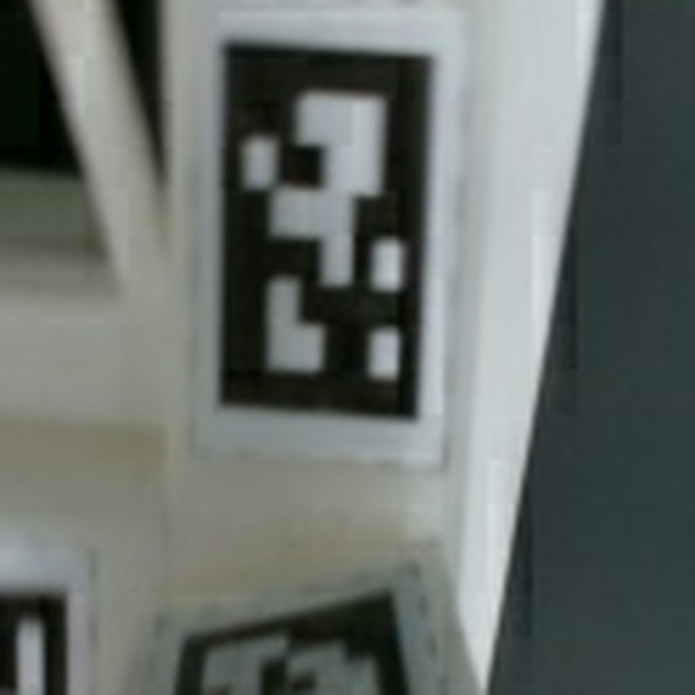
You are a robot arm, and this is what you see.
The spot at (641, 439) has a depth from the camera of 197 mm.
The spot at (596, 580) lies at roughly 201 mm from the camera.
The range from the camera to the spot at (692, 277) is 190 mm.
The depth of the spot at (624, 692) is 207 mm.
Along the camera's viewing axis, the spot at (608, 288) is 189 mm out.
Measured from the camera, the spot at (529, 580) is 199 mm away.
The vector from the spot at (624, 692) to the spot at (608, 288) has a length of 55 mm.
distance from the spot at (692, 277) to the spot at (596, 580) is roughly 42 mm
